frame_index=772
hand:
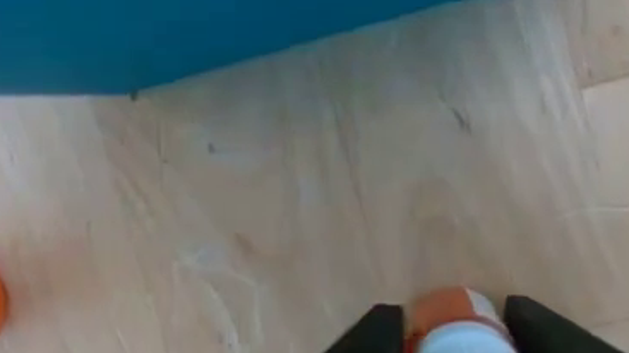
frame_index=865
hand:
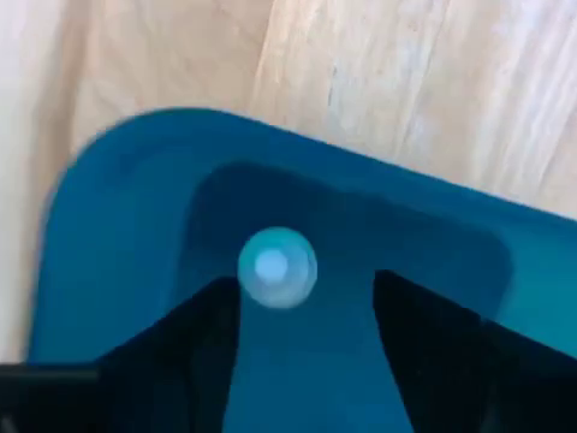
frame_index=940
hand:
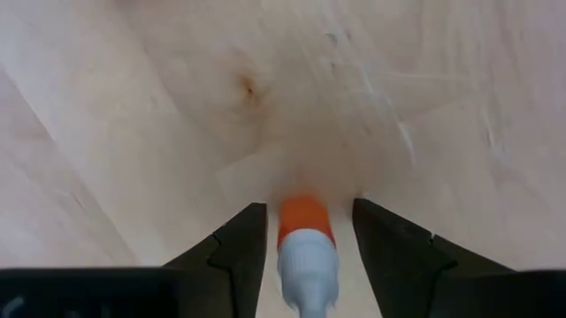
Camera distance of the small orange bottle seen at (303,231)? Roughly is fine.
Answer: 9 centimetres
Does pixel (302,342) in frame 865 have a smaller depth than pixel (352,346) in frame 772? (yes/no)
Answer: No
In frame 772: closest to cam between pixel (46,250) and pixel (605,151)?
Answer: Pixel (605,151)
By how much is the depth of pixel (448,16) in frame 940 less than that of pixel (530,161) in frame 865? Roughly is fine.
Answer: 3 centimetres
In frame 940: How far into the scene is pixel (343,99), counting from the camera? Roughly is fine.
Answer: 10 centimetres
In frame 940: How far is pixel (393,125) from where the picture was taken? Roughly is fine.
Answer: 10 centimetres
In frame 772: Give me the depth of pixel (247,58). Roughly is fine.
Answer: 11 centimetres
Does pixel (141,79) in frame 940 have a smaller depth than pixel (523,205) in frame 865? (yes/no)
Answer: Yes
